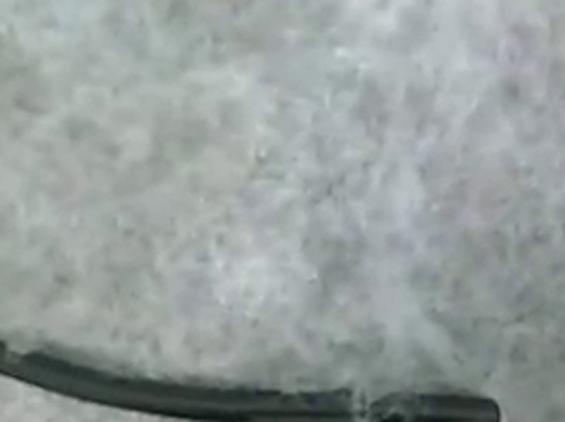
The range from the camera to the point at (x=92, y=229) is 4.8 in.
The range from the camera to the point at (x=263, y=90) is 4.8 in.
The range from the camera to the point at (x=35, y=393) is 4.8 in.
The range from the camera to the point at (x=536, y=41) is 4.9 in.
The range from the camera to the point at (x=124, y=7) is 4.7 in.
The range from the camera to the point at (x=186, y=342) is 4.9 in.
